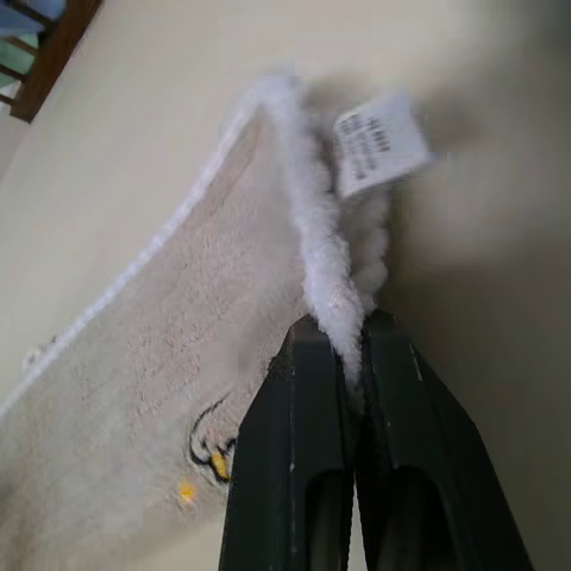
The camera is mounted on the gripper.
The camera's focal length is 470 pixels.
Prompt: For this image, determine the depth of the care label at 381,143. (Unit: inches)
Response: ~3.8 inches.

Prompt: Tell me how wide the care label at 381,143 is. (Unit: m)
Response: ~0.018 metres.

